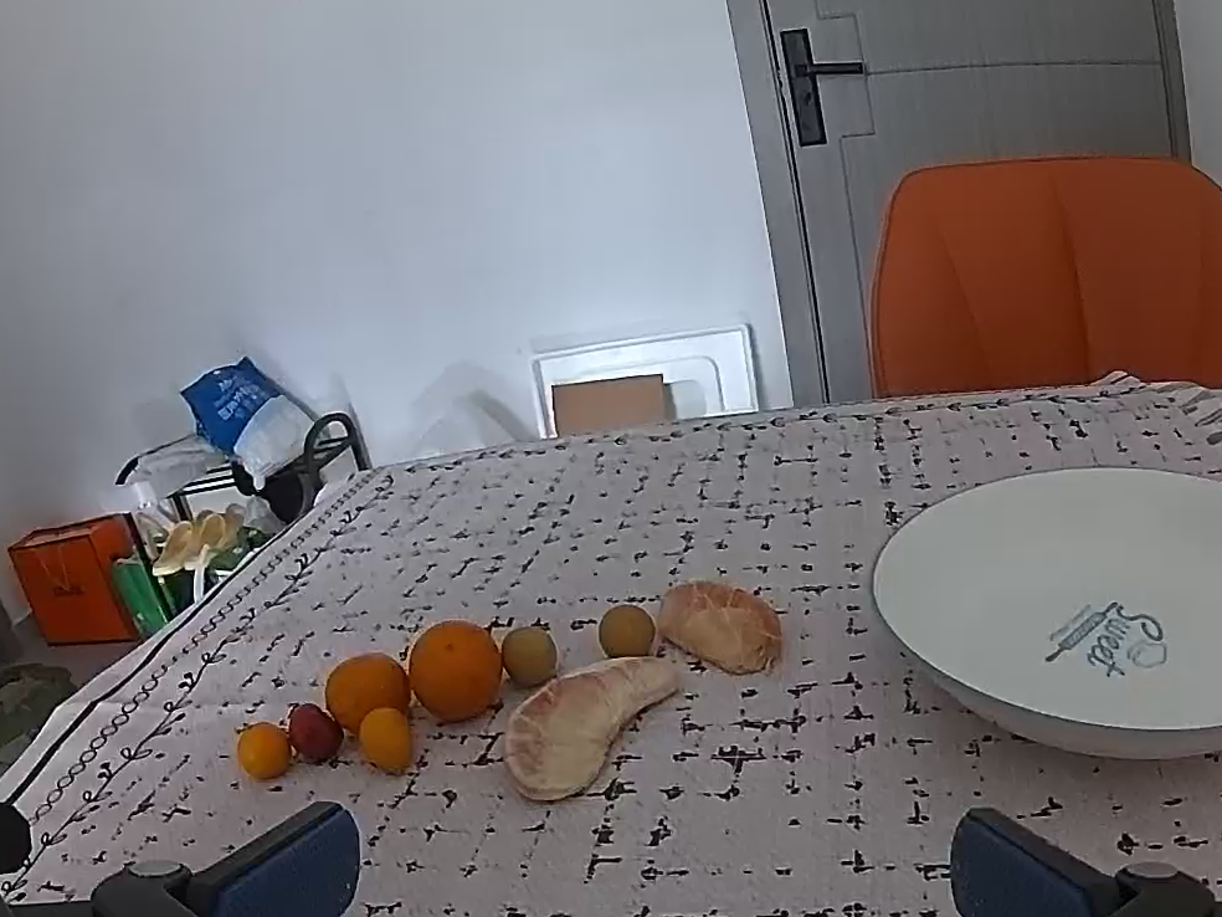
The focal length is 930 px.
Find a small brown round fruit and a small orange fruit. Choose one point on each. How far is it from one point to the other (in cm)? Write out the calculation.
Small brown round fruit: at (626, 630), depth ≈ 41.5 cm
Small orange fruit: at (453, 659), depth ≈ 38.7 cm
Offset in the image plane ≈ 7.3 cm
Depth offset = 41.5 - 38.7 = 2.8 cm
Total distance = √(offset in the image plane² + depth offset²) = √(7.3² + 2.8²) = 7.8 cm
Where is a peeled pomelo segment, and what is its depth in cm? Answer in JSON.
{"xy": [564, 732], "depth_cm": 35.5}
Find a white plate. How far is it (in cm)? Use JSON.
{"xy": [1109, 614], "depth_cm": 36.3}
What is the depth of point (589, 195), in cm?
177.3
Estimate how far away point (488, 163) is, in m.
1.77
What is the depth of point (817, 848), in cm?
29.0
